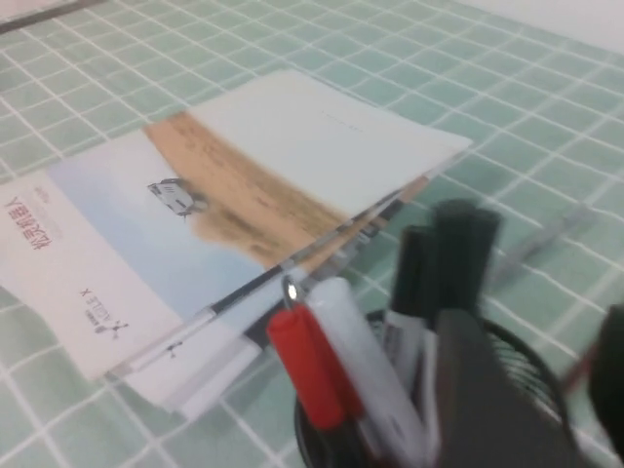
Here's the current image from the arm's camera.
[request] How far does the camera sit from the surface at (250, 183), in centimeters? Answer in JSON.
[reply] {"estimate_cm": 38.3}
[request] I'm trying to figure out if the surface at (70, 92) or the surface at (377, 258) is closer to the camera. Which? Answer in JSON.
[reply] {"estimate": "surface at (377, 258)"}
[request] what is distance of the surface at (248, 133) to the camera
(in centimeters) Answer in JSON.
[reply] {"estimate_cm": 42.9}
[request] What's the depth of the surface at (594, 29) in this frame, in centimeters? Answer in JSON.
[reply] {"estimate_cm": 54.6}
[request] Depth estimate for the surface at (112, 269), please. (in centimeters) Answer in JSON.
[reply] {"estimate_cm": 33.4}
[request] Estimate depth: the surface at (454, 104). (in centimeters) Answer in JSON.
[reply] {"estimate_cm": 48.7}
